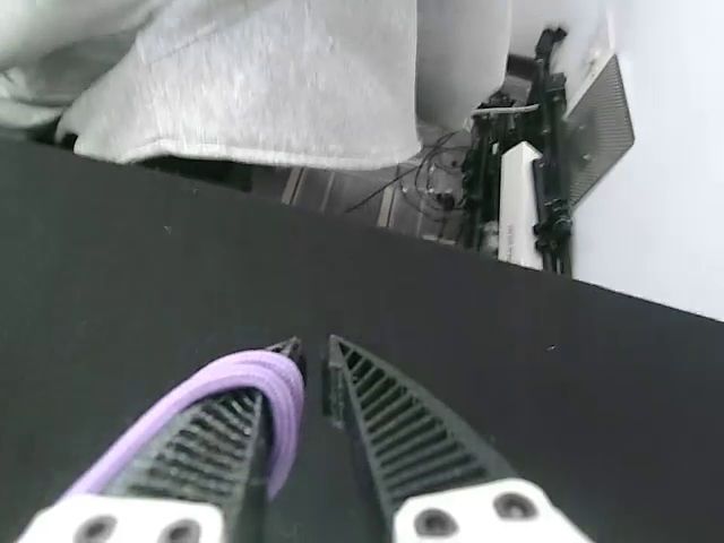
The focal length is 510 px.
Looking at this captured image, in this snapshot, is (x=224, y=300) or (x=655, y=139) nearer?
(x=224, y=300)

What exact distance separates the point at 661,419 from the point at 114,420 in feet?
0.918

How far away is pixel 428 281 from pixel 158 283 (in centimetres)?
14.9

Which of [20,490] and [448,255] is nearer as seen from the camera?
[20,490]

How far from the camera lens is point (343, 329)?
27.5 cm

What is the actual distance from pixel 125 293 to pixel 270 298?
75 mm

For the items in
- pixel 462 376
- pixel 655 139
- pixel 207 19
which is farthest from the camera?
pixel 655 139

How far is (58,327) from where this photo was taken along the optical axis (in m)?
0.254

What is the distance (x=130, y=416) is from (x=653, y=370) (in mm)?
278

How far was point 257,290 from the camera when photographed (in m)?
0.279

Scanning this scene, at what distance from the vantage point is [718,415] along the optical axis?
28.4cm

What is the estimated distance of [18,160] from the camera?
0.294m

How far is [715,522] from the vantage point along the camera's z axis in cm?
25.7

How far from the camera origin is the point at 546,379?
279mm

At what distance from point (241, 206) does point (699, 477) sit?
289 mm

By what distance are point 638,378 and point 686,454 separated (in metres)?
0.044

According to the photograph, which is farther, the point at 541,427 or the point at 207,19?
the point at 207,19

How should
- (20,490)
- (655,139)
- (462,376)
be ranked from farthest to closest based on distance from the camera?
(655,139)
(462,376)
(20,490)

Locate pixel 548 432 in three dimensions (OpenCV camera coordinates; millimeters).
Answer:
(99, 86, 266)

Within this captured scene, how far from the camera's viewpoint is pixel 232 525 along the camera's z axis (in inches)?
3.01

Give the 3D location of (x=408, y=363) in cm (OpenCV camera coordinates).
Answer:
(2.8, 5.1, 27.2)

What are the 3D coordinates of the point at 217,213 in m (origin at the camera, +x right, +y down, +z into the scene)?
(-0.081, -0.031, 0.298)

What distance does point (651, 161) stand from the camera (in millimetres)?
709
